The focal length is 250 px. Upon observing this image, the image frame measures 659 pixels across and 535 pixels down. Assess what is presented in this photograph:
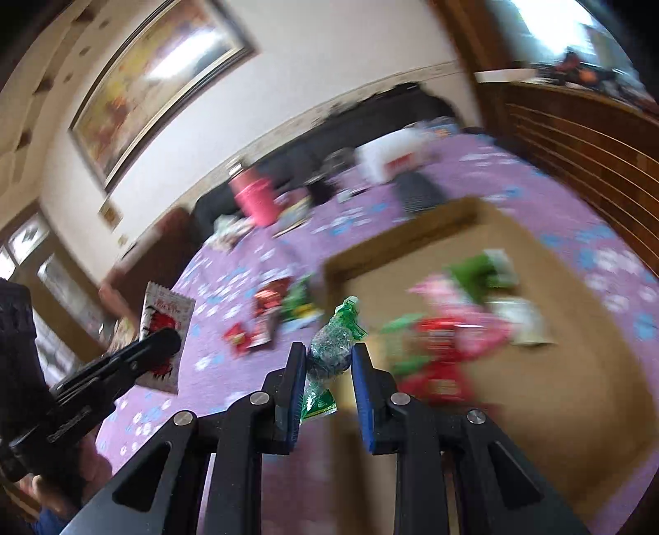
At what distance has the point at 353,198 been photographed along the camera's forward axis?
47.8 cm

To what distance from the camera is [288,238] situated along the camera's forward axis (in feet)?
1.590

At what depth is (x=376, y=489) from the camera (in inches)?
4.92

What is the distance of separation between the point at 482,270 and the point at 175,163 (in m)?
2.131

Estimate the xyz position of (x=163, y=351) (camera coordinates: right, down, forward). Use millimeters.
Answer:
(-103, 43, 132)

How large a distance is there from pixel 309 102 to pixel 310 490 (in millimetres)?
1773

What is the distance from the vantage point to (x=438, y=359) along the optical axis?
0.540 feet

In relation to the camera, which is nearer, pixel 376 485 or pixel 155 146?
pixel 376 485

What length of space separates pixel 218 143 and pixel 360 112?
3.321ft

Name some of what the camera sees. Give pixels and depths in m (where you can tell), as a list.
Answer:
- shallow brown cardboard box (556,391)
- small green cellophane-wrapped sweet (332,354): 0.117 m

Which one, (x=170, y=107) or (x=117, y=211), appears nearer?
(x=170, y=107)

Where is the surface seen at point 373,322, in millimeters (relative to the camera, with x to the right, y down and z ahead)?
(46, 36, 239)

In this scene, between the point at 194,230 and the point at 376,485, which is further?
the point at 194,230

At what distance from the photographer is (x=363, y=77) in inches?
46.56

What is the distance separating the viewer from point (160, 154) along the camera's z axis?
150.5 centimetres

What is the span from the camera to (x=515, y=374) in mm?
133

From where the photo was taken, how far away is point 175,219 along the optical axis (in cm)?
161.8

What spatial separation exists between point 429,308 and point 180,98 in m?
2.030
